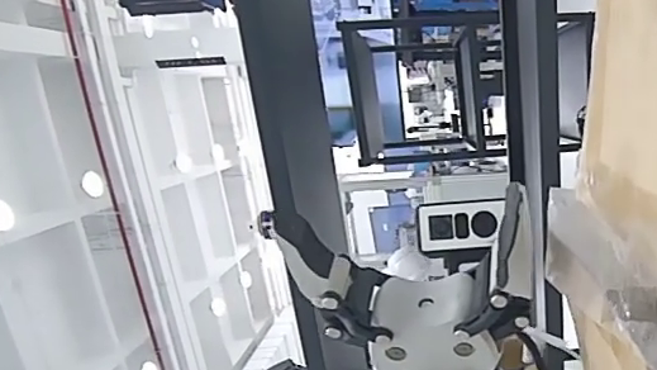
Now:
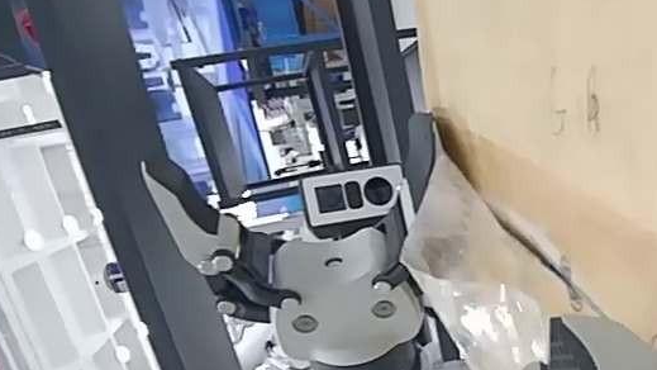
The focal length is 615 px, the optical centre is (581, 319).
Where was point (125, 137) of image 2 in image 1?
[293, 99]
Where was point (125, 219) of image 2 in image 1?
[287, 175]
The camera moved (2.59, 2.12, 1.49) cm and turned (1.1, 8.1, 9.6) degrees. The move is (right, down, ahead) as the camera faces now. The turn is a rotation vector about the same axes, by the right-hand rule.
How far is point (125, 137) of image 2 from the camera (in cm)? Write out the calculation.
In image 1: (293, 99)
Lens distortion: too large to triangulate
Depth ≈ 70.1 cm
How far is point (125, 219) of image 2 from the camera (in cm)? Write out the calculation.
In image 1: (287, 175)
Lens distortion: too large to triangulate
Depth ≈ 64.4 cm
